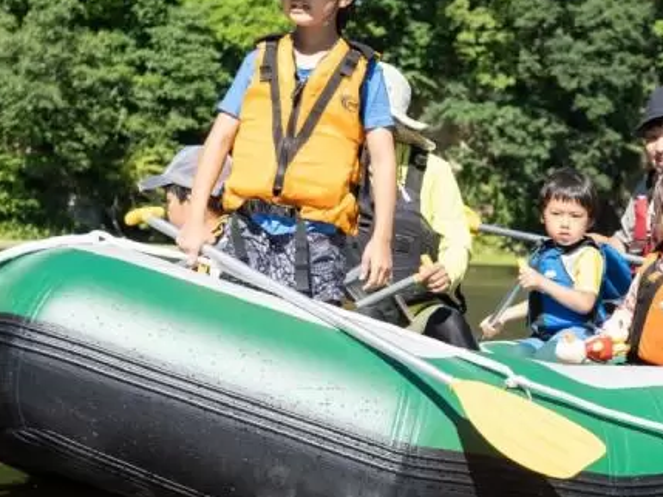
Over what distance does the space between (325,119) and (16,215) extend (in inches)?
825

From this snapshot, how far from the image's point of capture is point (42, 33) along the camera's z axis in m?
25.2

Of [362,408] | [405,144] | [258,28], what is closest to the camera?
[362,408]

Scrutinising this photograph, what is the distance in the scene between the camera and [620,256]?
6.22 m

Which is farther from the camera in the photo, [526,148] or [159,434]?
[526,148]

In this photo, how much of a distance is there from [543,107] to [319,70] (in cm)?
2279

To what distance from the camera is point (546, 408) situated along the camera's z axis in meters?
4.73

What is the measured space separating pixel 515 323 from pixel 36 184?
1330 cm

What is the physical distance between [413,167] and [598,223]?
2.20 feet

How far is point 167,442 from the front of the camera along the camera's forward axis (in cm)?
464

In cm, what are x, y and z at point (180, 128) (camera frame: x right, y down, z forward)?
(-207, -164, 2587)

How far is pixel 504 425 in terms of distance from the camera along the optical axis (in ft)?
14.8

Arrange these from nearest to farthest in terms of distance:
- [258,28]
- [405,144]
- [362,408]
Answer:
[362,408] < [405,144] < [258,28]

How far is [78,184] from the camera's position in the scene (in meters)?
26.1

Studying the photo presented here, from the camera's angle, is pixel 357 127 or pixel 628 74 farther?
pixel 628 74

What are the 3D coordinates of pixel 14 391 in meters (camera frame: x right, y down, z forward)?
(-0.79, 0.36, 4.73)

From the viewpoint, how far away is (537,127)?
27020 mm

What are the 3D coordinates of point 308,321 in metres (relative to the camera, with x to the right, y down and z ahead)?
(-0.06, 0.19, 4.73)

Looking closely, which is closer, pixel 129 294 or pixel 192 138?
pixel 129 294

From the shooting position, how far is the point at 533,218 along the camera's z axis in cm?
2776

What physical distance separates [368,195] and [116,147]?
20.7 metres

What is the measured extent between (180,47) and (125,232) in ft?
8.85

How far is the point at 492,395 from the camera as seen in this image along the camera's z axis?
455cm
